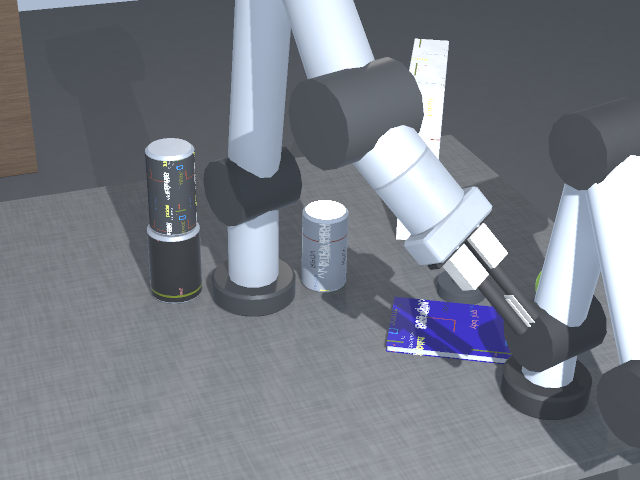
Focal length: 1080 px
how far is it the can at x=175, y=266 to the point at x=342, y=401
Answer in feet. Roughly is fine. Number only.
1

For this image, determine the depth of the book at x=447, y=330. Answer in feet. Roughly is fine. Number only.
5

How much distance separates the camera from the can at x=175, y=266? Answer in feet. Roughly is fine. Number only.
5

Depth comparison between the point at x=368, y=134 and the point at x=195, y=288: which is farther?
point at x=195, y=288

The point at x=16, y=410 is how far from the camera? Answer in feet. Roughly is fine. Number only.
4

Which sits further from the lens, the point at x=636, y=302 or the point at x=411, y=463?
point at x=411, y=463

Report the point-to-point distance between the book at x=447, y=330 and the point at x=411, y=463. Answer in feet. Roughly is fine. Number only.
1

